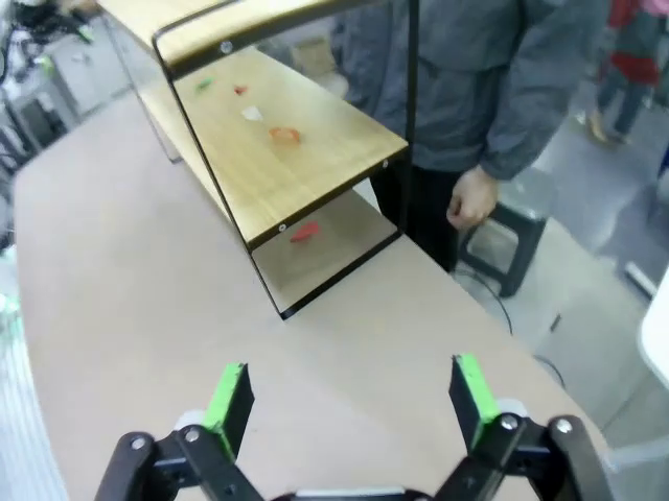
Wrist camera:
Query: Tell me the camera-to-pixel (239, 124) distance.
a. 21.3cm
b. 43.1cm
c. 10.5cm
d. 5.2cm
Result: b. 43.1cm
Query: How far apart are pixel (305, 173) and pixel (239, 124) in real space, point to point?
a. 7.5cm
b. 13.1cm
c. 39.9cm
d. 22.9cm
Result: b. 13.1cm
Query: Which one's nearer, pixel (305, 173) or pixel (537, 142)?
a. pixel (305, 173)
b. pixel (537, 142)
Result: a. pixel (305, 173)
